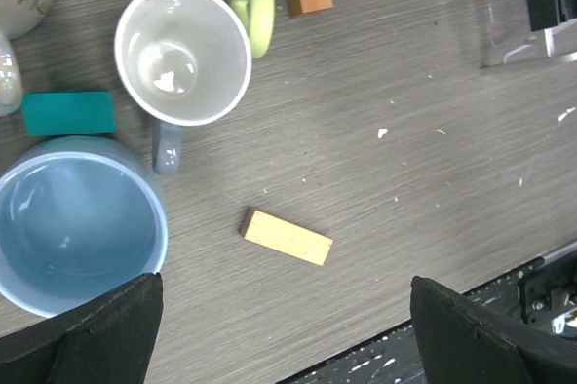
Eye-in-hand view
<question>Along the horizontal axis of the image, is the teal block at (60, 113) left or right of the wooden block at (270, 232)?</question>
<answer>left</answer>
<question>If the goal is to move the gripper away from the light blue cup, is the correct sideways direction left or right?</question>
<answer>right</answer>
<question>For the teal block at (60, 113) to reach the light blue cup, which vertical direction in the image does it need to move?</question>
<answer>down</answer>
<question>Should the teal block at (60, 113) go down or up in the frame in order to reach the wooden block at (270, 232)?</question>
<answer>down</answer>
